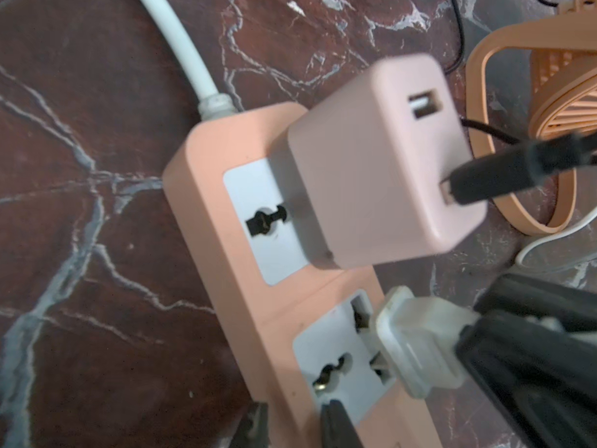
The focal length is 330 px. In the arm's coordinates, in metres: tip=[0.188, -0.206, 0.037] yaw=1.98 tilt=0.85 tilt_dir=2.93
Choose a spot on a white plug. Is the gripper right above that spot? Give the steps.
White plug: at (419, 342)
Spot straight below the gripper: (292, 414)
Gap right in the picture ≈ 0.023 m
Gap up in the picture ≈ 0.020 m
Picture right, in the arm's axes = (cos(yaw), sin(yaw)) = (cos(1.98), sin(1.98)) = (-0.398, 0.917)
Picture up, in the arm's axes = (-sin(yaw), cos(yaw)) = (-0.917, -0.398)
Move = gap right · picture right + gap up · picture up = 0.023 · (-0.398, 0.917) + 0.020 · (-0.917, -0.398) = (-0.027, 0.013) m
New position = tip + move = (0.188, -0.206) + (-0.027, 0.013) = (0.161, -0.193) m
Length of the move = √((-0.027)² + 0.013²) = 0.030 m
Lined up (within 0.02 m)? 0.030 ≥ 0.02, so no
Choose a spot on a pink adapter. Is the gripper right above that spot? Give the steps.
Pink adapter: at (378, 165)
Spot straight below the gripper: (292, 414)
Gap right in the picture ≈ -0.004 m
Gap up in the picture ≈ 0.057 m
Picture right, in the arm's axes = (cos(yaw), sin(yaw)) = (cos(1.98), sin(1.98)) = (-0.398, 0.917)
Picture up, in the arm's axes = (-sin(yaw), cos(yaw)) = (-0.917, -0.398)
Move = gap right · picture right + gap up · picture up = -0.004 · (-0.398, 0.917) + 0.057 · (-0.917, -0.398) = (-0.051, -0.026) m
New position = tip + move = (0.188, -0.206) + (-0.051, -0.026) = (0.137, -0.232) m
Length of the move = √((-0.051)² + (-0.026)²) = 0.057 m
Lined up (within 0.02 m)? 0.057 ≥ 0.02, so no
